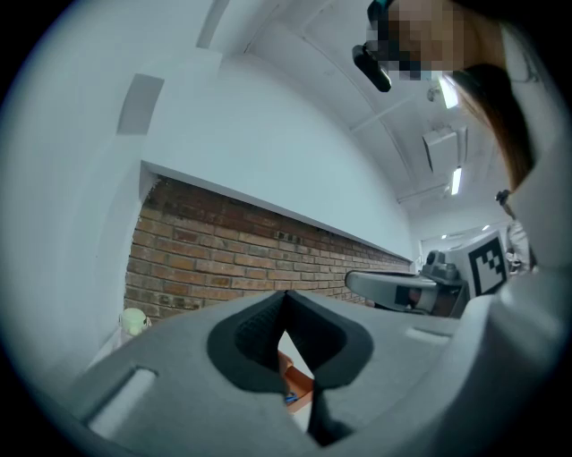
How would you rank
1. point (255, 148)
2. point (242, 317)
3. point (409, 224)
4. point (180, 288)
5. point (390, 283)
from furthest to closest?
point (409, 224) > point (255, 148) > point (180, 288) > point (390, 283) > point (242, 317)

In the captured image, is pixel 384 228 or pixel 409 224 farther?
pixel 409 224

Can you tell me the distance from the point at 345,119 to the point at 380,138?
756 millimetres

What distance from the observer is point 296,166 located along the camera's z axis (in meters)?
0.798

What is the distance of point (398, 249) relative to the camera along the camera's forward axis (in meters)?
2.078

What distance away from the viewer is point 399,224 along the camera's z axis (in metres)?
2.472

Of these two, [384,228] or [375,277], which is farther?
[384,228]

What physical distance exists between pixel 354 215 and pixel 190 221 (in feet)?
3.967

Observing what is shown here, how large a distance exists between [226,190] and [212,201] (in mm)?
127

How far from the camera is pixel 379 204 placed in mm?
1680

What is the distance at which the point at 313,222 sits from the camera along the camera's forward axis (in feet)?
2.769

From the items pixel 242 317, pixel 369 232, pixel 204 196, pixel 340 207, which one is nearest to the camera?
pixel 242 317

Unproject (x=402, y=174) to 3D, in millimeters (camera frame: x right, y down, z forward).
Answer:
(2658, -1224, 2402)

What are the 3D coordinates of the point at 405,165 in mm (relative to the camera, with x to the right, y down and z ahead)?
(2472, -1298, 2114)

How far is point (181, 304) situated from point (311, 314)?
66.0 cm

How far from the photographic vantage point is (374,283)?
0.434 feet

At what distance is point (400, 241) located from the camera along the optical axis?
7.434 ft

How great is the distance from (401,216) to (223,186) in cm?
393.0

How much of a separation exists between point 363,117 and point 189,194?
8.062 ft

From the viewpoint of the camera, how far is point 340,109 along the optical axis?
1.513 meters

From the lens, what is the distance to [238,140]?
1.928ft

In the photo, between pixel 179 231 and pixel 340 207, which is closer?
pixel 179 231

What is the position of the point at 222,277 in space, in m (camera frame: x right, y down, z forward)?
(-0.299, 0.233, 0.584)
